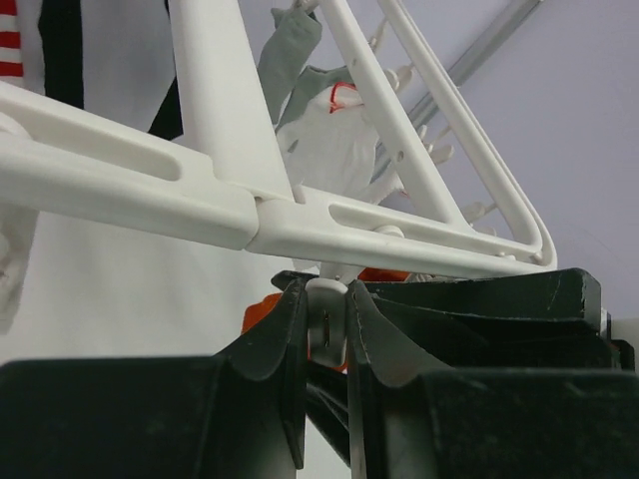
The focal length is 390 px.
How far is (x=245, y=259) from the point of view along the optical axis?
23.57 inches

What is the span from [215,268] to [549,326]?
1.597 ft

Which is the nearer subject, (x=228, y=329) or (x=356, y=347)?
(x=356, y=347)

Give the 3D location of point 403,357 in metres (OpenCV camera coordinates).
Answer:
(0.016, 0.023, 0.078)

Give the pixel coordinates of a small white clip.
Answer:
(328,319)

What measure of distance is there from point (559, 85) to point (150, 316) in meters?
0.741

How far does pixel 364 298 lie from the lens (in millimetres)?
120

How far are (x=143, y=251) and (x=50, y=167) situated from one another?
1.557 feet

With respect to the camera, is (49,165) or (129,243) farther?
(129,243)

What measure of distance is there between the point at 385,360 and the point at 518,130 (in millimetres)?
768

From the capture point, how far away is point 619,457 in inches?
1.17

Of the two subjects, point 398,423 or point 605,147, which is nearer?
point 398,423

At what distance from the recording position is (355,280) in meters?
0.143

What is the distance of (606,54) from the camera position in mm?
615

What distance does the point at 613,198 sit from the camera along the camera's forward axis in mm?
635

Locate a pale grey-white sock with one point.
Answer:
(329,140)

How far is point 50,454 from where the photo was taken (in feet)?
0.100

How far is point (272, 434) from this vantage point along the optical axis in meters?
0.061

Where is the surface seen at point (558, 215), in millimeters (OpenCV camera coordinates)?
(421, -45, 695)
